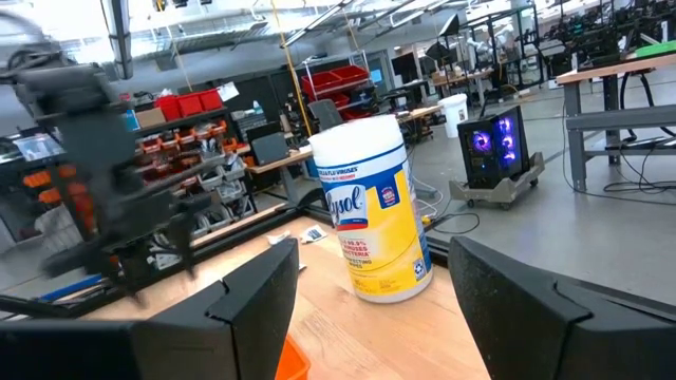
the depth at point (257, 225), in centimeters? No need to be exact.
81 cm.
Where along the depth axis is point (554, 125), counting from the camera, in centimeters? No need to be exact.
382 cm.
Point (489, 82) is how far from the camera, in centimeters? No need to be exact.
479 cm.
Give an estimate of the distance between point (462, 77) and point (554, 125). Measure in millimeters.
1385 mm.
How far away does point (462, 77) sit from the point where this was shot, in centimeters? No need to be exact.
466 cm.
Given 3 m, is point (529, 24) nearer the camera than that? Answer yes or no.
No.
